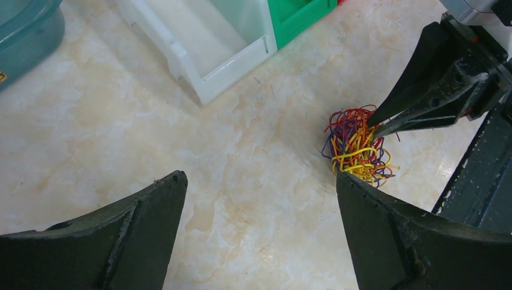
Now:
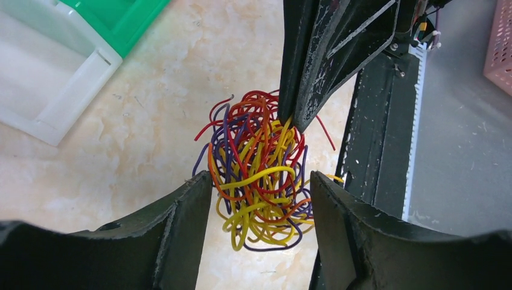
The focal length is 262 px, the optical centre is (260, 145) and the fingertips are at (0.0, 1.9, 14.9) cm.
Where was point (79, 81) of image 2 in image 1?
[243, 58]
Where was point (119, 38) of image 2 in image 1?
[283, 32]
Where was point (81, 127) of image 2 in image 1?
[222, 96]
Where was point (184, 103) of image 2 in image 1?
[308, 106]
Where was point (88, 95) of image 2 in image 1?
[243, 72]
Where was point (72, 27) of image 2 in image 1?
[255, 11]
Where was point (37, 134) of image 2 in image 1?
[198, 90]
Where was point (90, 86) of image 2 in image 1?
[247, 65]
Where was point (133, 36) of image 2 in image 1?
[293, 34]
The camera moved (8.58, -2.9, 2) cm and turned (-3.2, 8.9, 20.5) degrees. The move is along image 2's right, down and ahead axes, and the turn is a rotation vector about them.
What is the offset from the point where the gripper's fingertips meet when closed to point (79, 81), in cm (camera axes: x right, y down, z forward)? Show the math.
In image 1: (243, 58)
Lens distortion: small
Without the rotation = (243, 58) rotated by (3.2, -8.9, -20.5) degrees = (167, 58)
Shift in x = 167 - 79 = 88 px
Pixels from centre = 167 - 260 = -93 px
Depth = (focal length · move right - pixels from centre · move ahead) / shift = (262 · 8.58 - (-93) · 2) / 88 = (2247.96 - (-186)) / 88 = 2433.96 / 88 = 27.7 cm
Right of the camera ≈ -19.4 cm
Down from the camera ≈ -6.8 cm
From the fingertips = (right, down, depth) - fingertips = (-19.4, -6.8, 27.7) - (0.0, 1.9, 14.9) = (-19.4, -8.7, 12.8) cm
If I closed now, would that point be between the fingertips? no
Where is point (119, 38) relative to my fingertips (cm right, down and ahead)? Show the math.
In image 1: (283, 32)
Lens distortion: small
Without the rotation = (283, 32) rotated by (3.2, -8.9, -20.5) degrees = (198, 20)
Shift in x = 198 - 119 = 79 px
Pixels from centre = 198 - 260 = -62 px
Depth = (focal length · move right - pixels from centre · move ahead) / shift = (262 · 8.58 - (-62) · 2) / 79 = (2247.96 - (-124)) / 79 = 2371.96 / 79 = 30.0 cm
Right of the camera ≈ -16.3 cm
Down from the camera ≈ -12.3 cm
From the fingertips = (right, down, depth) - fingertips = (-16.3, -12.3, 30.0) - (0.0, 1.9, 14.9) = (-16.3, -14.2, 15.1) cm
If I closed now, would that point be between the fingertips? no
